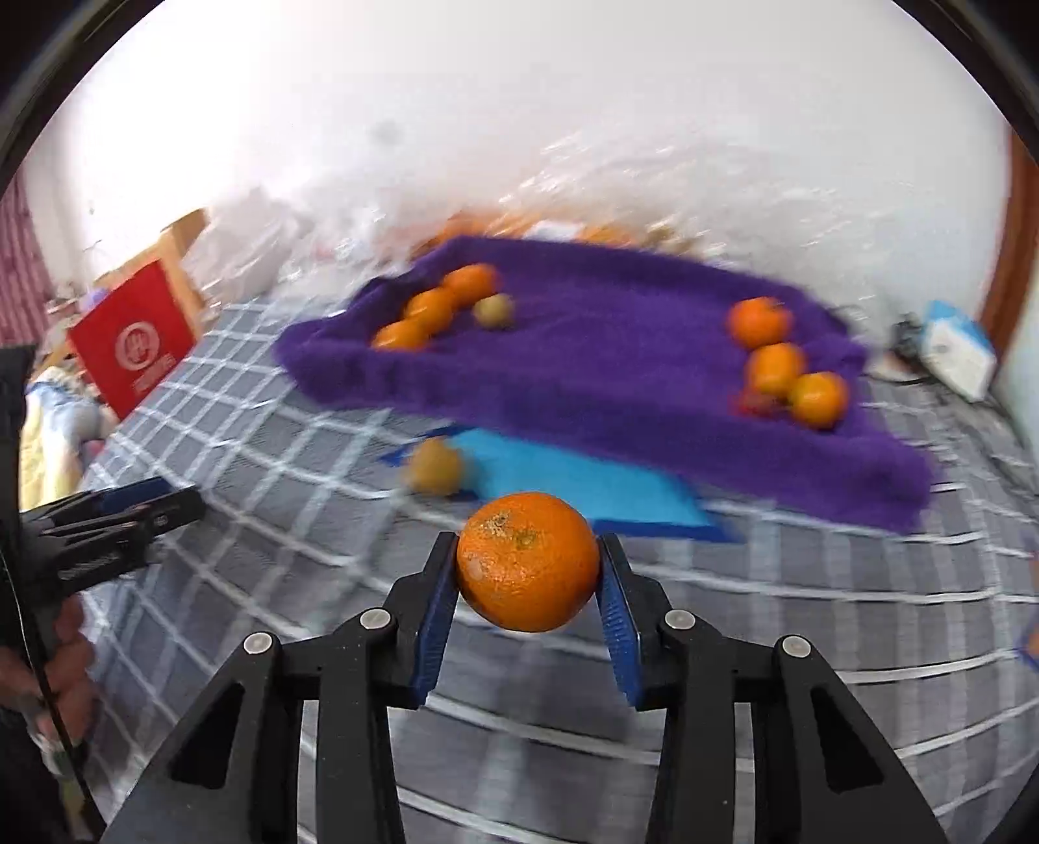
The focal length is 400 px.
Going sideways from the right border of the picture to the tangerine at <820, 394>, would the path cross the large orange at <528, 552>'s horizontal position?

no

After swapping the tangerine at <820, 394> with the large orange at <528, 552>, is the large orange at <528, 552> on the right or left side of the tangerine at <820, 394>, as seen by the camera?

right

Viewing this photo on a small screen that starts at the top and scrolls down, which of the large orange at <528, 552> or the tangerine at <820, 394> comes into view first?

the tangerine

